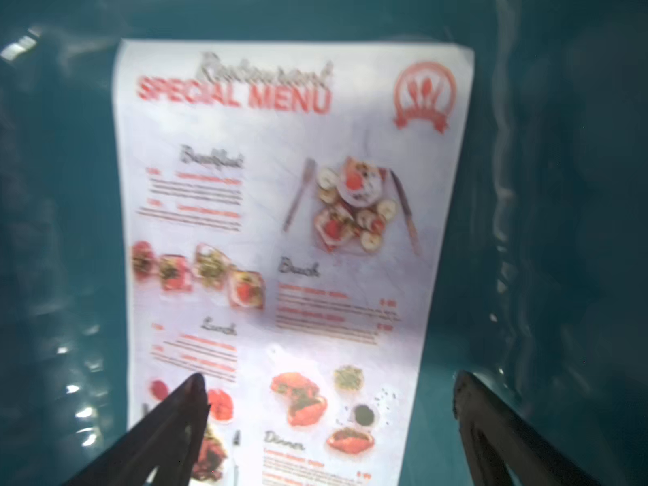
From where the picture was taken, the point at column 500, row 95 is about 85 millimeters away.
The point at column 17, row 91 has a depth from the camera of 118 millimeters.
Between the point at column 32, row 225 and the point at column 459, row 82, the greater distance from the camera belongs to the point at column 32, row 225.
